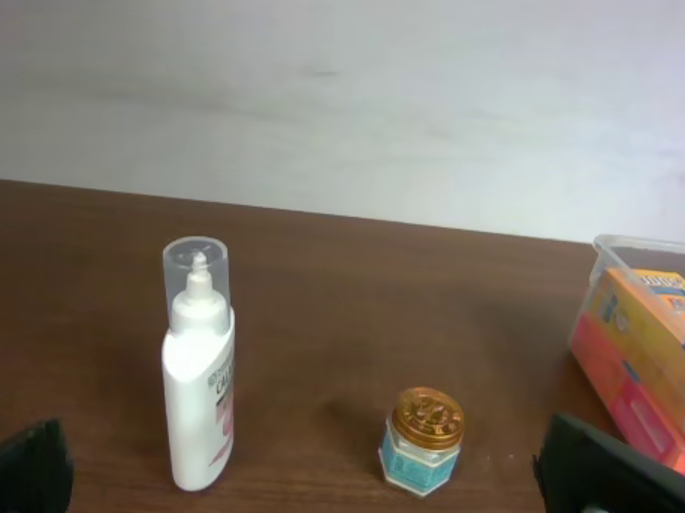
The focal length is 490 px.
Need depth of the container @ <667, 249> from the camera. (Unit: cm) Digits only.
38.5
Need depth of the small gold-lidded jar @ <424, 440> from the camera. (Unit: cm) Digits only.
26.1
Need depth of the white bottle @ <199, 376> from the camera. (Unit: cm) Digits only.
22.5
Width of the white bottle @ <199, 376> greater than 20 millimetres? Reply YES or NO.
YES.
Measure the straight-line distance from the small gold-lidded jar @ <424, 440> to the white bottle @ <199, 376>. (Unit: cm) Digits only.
12.5
